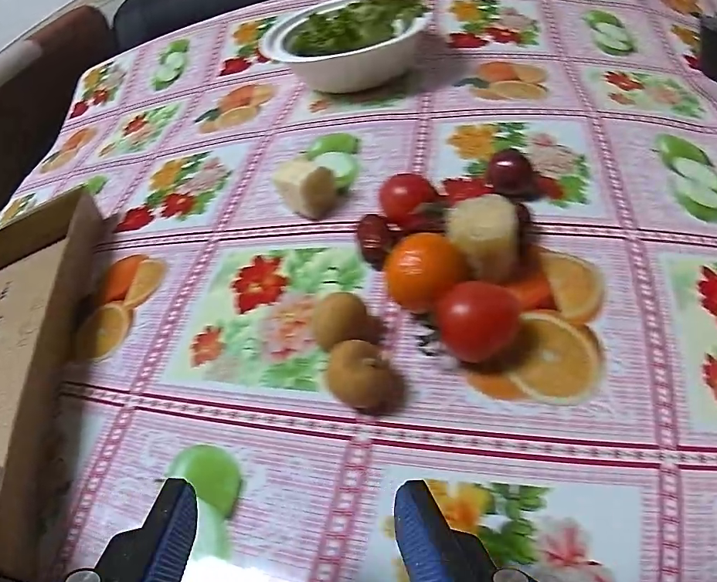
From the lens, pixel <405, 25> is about 359 mm away.
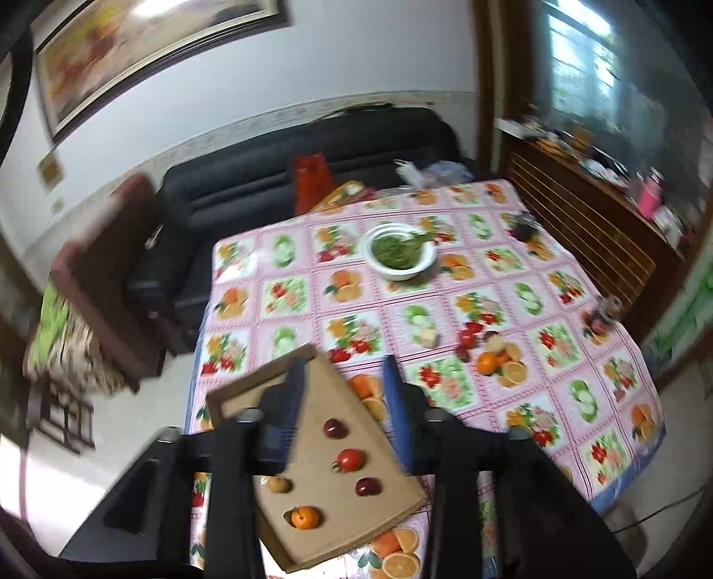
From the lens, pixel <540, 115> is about 1000 mm away.
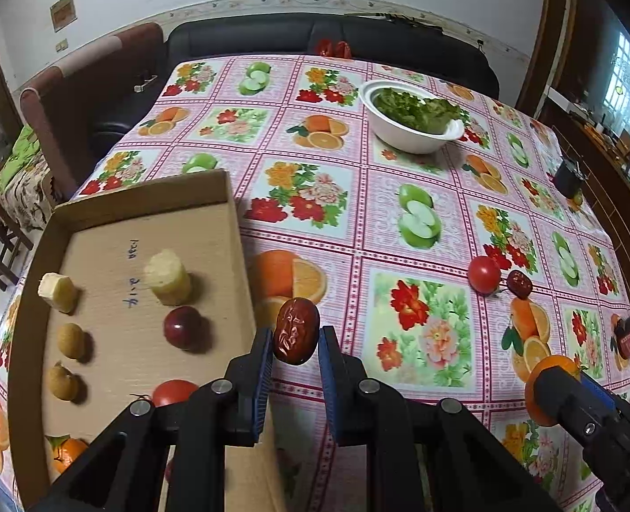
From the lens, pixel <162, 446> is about 56 mm away.
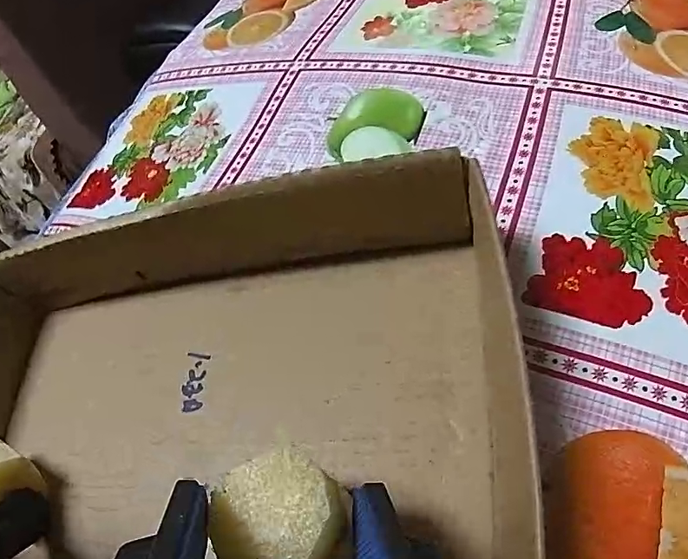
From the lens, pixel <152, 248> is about 187 mm away.
